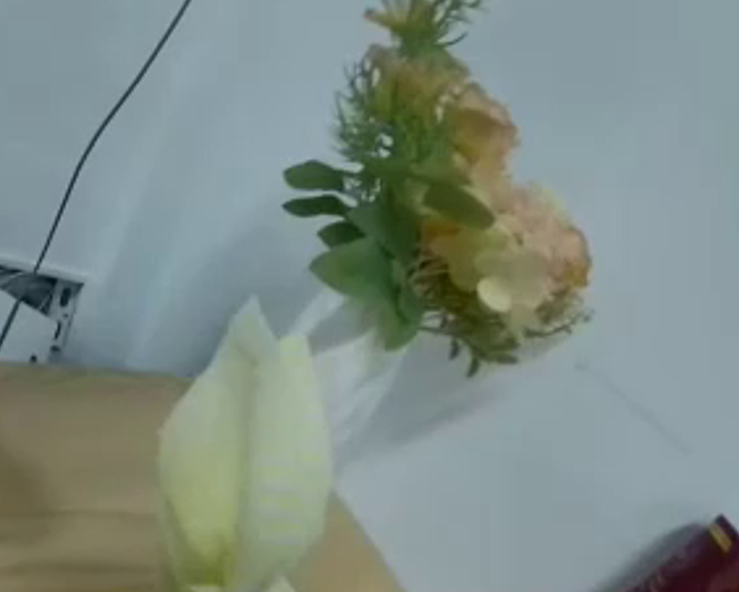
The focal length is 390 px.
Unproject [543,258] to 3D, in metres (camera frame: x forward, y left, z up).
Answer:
(0.180, -0.075, 0.018)

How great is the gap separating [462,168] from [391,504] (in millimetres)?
277

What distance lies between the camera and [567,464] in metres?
0.270

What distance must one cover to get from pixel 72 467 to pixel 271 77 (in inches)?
23.84

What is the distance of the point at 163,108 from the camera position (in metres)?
0.631

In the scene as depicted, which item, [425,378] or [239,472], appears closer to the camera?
[239,472]

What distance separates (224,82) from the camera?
645 mm

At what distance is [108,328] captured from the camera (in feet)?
2.165

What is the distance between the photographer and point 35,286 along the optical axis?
581 millimetres

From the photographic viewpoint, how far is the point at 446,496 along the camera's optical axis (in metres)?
0.307

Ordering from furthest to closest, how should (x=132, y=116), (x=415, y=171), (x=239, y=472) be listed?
1. (x=132, y=116)
2. (x=415, y=171)
3. (x=239, y=472)

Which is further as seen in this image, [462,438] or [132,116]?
[132,116]

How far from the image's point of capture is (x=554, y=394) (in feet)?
0.961

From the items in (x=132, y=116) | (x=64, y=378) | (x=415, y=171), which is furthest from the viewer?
(x=132, y=116)

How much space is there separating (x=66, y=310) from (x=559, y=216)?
793mm

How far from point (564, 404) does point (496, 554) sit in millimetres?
121

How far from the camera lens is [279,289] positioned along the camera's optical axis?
481 mm

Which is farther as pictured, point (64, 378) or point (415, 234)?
point (64, 378)

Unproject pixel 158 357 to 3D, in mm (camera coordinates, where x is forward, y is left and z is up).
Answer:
(621, 364, -95)

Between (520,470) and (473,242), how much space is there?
7.53 inches

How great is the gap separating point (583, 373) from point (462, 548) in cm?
16.0

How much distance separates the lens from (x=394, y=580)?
29.4 centimetres

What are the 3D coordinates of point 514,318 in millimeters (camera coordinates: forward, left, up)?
(187, -65, -8)
